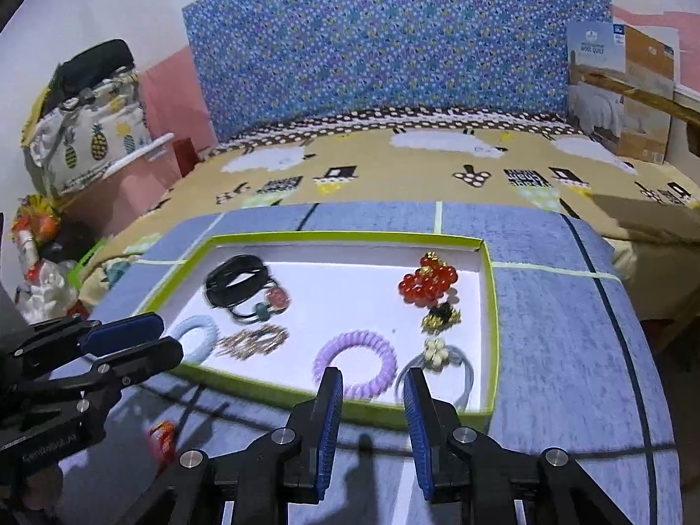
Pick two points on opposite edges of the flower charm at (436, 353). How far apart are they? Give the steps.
True size ≈ 2.0 cm
Edge pixels: (436, 338), (436, 370)
Size in pixels = 370 − 338 = 32 px
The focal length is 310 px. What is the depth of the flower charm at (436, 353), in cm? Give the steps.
Distance = focal length × true size / size in pixels = 310 × 2.0 / 32 = 19.4 cm
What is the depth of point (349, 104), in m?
1.12
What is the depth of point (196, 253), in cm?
28.0
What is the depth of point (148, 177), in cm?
82.2
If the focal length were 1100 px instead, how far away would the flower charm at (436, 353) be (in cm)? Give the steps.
Distance = focal length × true size / size in pixels = 1100 × 2.0 / 32 = 68.8 cm
